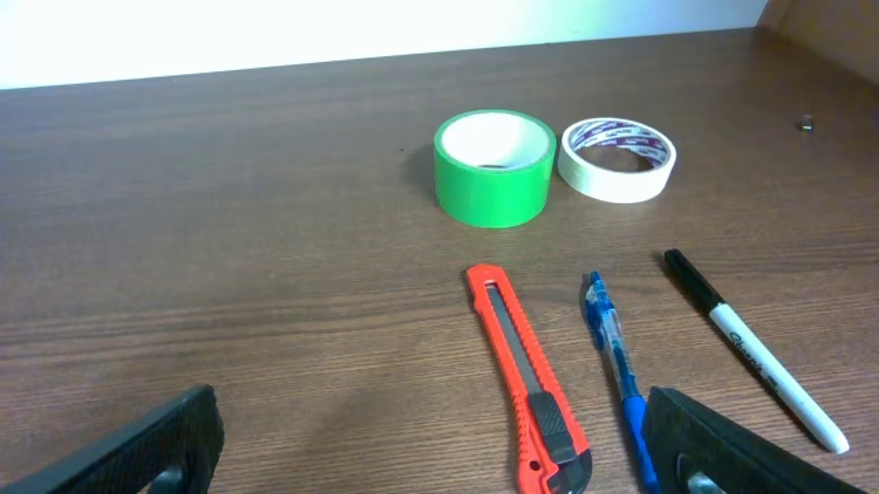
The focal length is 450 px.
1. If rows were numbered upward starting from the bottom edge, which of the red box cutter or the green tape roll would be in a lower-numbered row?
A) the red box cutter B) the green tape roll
A)
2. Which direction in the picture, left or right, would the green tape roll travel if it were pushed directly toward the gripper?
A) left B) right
A)
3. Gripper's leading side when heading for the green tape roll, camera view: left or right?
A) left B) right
B)
